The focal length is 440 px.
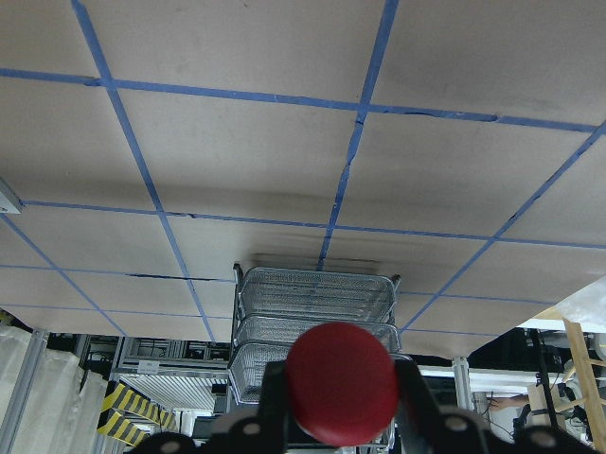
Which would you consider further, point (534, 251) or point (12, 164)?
point (534, 251)

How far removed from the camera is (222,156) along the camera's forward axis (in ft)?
1.619

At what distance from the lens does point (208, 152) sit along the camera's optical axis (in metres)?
0.489

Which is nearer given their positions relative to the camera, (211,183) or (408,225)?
(211,183)

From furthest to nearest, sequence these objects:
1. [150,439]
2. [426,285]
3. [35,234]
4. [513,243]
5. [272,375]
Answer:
[426,285]
[35,234]
[513,243]
[272,375]
[150,439]

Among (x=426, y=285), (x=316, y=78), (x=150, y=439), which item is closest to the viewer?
(x=150, y=439)

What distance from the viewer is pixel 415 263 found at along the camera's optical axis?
717mm

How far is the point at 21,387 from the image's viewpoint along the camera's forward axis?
1151mm

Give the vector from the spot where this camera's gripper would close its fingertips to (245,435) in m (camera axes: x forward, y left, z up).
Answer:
(-0.052, 0.027, 0.006)

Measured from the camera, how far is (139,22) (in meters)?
0.347

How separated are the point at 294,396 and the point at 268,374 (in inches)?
0.64

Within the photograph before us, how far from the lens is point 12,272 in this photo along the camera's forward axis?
0.834 metres

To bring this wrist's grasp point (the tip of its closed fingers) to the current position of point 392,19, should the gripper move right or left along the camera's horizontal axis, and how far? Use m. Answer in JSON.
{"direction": "right", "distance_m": 0.054}

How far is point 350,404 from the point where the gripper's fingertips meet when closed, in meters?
0.029

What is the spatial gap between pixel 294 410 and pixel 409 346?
3.668ft

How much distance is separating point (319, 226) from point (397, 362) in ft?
1.563

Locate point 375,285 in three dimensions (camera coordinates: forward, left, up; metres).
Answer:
(0.759, -0.118, -0.102)

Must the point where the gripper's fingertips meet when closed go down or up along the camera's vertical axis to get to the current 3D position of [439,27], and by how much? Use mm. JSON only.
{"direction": "up", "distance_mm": 213}

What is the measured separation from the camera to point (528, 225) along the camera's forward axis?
1.956 ft

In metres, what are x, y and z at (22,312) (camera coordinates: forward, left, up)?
(1.063, 0.694, -0.211)

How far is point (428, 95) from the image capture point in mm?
400

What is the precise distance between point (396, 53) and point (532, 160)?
216 mm

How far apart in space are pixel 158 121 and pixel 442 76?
0.914 ft

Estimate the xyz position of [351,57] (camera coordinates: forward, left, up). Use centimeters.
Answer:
(36.8, -3.7, 14.2)

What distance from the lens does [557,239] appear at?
2.058 feet

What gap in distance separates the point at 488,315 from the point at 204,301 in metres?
0.604

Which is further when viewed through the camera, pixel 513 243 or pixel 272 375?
pixel 513 243
